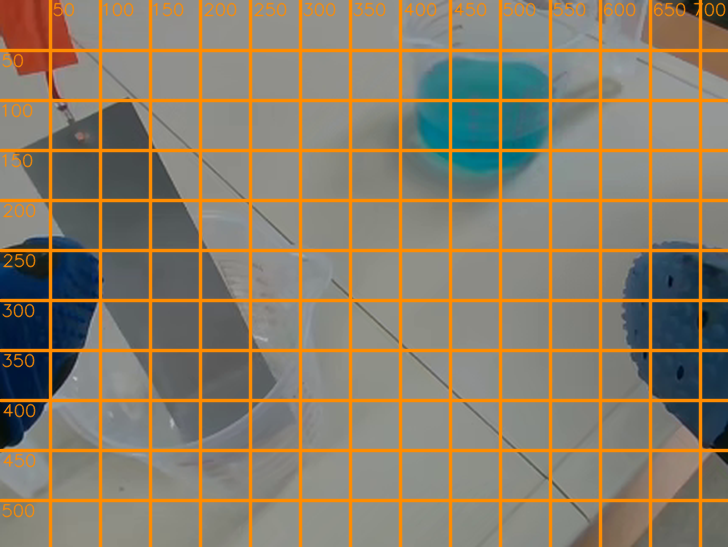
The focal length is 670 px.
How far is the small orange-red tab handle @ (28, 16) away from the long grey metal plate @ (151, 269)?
97 mm

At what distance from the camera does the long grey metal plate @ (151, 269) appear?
246 mm

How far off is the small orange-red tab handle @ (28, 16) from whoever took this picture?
193 mm

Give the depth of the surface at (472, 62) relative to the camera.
328 mm

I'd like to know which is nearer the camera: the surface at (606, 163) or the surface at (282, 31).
The surface at (606, 163)

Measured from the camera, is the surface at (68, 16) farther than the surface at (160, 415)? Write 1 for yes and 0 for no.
1

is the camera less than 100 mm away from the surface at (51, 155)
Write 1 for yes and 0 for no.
0

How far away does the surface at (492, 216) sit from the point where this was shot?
359 mm

